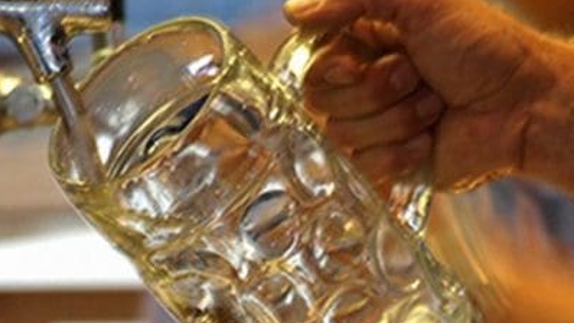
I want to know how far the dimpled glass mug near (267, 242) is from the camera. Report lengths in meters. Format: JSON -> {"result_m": 1.18}
